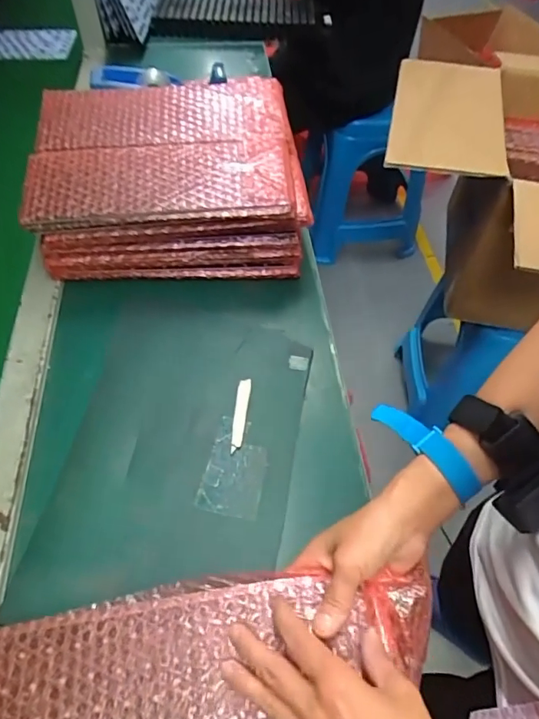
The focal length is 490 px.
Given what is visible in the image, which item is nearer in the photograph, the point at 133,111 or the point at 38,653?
the point at 38,653

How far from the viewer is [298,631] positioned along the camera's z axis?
0.307 meters

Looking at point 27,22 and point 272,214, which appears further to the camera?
point 27,22

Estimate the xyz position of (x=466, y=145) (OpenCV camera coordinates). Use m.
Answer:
(0.484, -0.525, 1.202)

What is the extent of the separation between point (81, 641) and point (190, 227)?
38.9 centimetres

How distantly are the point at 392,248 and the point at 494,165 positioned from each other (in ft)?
1.579

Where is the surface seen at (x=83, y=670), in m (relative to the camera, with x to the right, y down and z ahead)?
(-0.123, 0.206, 0.324)

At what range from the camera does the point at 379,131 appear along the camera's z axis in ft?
4.629

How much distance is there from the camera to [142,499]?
42.9cm

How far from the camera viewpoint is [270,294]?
58.5cm

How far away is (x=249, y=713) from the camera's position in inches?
12.12

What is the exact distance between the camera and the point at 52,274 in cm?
56.0

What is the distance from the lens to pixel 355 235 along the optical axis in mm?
1638

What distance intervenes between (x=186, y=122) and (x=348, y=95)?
87.2 cm

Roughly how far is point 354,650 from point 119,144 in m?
0.546

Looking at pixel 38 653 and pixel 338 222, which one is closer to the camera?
pixel 38 653

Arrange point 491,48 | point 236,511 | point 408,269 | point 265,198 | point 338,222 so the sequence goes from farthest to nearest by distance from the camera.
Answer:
point 491,48 → point 408,269 → point 338,222 → point 265,198 → point 236,511

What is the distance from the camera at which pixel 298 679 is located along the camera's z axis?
0.288m

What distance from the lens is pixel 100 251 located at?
1.784 ft

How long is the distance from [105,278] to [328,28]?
0.804 meters

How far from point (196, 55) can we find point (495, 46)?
190.3 centimetres

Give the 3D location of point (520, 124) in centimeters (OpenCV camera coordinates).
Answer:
(48.1, -44.8, 93.5)

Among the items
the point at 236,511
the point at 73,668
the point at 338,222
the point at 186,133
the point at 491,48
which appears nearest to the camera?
the point at 73,668
